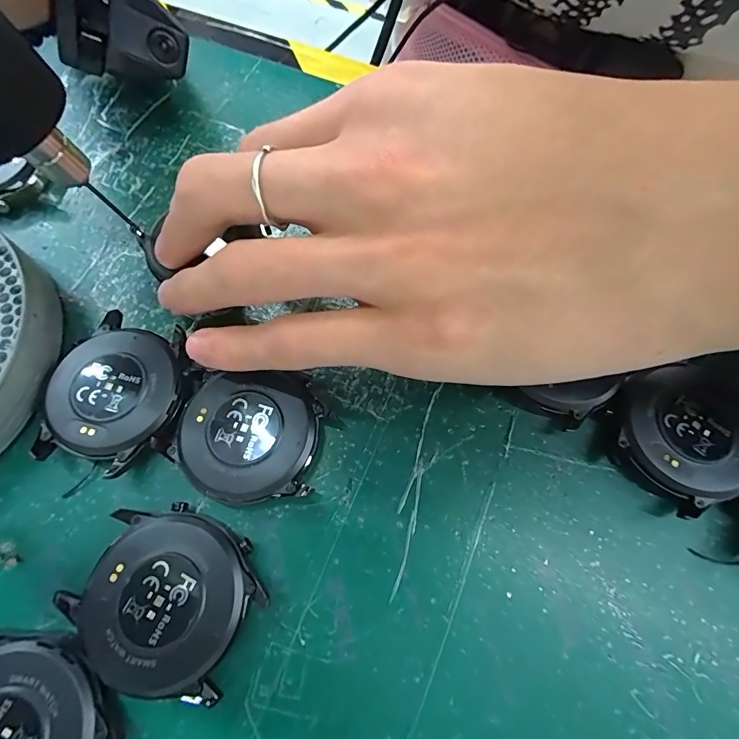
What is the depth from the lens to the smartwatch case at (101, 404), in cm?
13.7
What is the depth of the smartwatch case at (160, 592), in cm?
11.6
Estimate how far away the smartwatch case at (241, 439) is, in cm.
13.3
